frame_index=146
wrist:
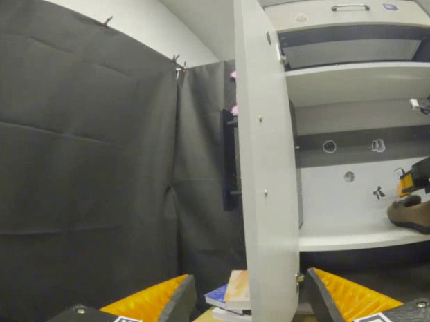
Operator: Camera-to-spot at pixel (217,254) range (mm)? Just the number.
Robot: 1088
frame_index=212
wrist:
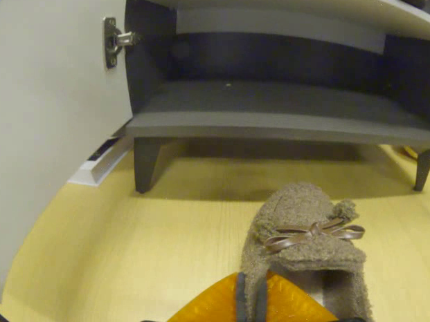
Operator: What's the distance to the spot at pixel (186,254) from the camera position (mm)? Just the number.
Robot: 229
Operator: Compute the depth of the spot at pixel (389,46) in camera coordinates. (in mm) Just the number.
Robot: 292
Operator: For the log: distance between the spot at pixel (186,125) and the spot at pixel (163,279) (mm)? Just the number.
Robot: 185
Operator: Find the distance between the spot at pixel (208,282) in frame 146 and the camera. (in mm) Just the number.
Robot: 1092
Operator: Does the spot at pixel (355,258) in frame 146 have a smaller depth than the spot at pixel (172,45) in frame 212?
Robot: No.
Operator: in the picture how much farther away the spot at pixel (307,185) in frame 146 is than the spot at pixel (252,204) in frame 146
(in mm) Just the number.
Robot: 457
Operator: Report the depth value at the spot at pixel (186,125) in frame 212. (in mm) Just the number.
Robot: 218
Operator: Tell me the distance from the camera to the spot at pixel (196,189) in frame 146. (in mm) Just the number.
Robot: 1167
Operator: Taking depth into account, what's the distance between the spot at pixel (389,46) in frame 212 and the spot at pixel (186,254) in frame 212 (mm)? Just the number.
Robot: 553
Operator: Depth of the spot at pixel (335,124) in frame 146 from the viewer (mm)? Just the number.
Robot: 647
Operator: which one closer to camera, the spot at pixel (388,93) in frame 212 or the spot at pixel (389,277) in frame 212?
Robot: spot at pixel (389,277) in frame 212
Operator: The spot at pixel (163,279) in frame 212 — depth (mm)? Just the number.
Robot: 201
